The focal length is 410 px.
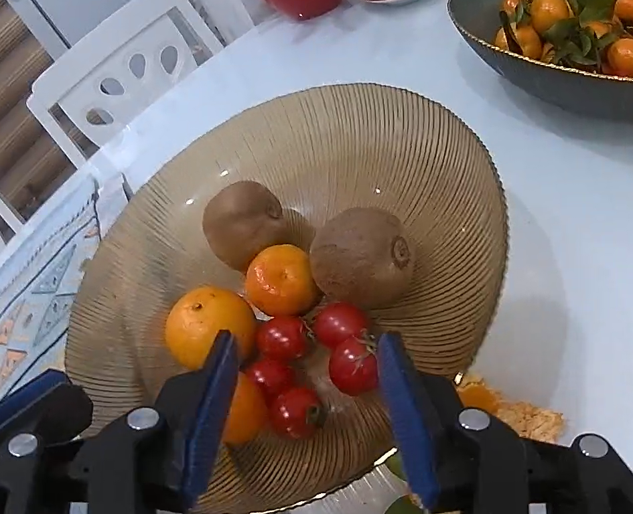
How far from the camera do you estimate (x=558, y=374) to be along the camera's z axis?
0.572 ft

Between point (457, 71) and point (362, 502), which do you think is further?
point (457, 71)

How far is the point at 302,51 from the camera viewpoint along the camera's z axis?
0.502 meters

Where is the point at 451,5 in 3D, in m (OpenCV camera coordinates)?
(0.111, -0.202, 0.276)

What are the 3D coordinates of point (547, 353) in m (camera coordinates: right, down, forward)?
(0.117, 0.050, 0.183)

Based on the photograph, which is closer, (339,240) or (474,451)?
(474,451)

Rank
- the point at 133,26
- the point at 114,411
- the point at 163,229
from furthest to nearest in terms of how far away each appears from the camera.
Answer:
the point at 133,26, the point at 163,229, the point at 114,411

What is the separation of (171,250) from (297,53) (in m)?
0.345

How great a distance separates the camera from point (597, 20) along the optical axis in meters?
0.238

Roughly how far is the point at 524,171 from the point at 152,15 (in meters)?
0.716

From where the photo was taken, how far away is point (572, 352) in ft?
0.579

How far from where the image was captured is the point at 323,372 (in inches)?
8.76

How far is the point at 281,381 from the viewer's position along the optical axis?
0.697 feet

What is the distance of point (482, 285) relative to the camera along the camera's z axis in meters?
0.169

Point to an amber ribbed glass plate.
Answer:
(406, 131)

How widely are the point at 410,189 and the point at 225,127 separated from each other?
0.150 meters

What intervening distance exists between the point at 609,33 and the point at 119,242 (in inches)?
16.51

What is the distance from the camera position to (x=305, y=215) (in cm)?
29.4
